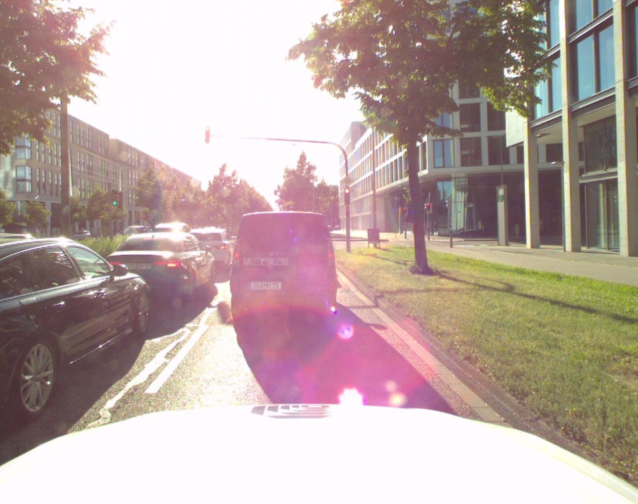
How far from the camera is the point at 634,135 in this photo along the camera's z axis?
69.3 feet

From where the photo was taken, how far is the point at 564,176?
83.5 feet

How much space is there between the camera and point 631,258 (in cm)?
1954

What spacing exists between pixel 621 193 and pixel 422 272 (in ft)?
43.9

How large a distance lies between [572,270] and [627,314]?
9709mm

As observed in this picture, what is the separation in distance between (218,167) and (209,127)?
46765 mm

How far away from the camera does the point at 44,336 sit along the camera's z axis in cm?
387

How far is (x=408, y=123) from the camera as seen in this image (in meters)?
13.0

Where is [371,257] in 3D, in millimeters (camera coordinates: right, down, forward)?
(2040, 192, 19612)

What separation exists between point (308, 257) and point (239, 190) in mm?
61506

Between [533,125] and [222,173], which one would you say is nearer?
[533,125]

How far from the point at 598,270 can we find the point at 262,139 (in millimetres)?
14957

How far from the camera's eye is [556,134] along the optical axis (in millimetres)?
29963

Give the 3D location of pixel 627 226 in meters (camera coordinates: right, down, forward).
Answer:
(13.10, -1.14, 21.53)

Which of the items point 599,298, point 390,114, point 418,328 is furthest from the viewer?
point 390,114

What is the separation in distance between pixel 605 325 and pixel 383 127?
8.79 meters

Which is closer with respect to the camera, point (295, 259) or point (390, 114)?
point (295, 259)

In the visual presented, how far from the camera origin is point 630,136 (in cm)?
2117

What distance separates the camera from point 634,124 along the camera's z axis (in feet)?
69.3

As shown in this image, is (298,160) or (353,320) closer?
(353,320)

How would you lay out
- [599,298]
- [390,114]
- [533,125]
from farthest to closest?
1. [533,125]
2. [390,114]
3. [599,298]

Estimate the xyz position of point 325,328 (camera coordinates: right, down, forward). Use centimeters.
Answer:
(7, 111, 731)

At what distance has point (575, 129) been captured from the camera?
2519cm
